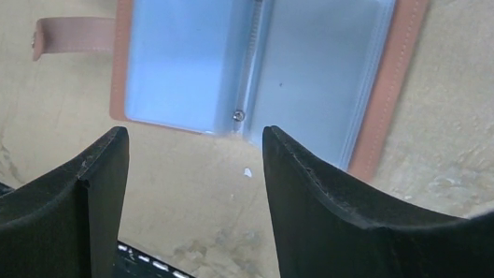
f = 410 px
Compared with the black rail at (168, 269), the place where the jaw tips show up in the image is higher.
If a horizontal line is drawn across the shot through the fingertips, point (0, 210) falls below it.
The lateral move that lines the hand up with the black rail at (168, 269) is 2 centimetres left.
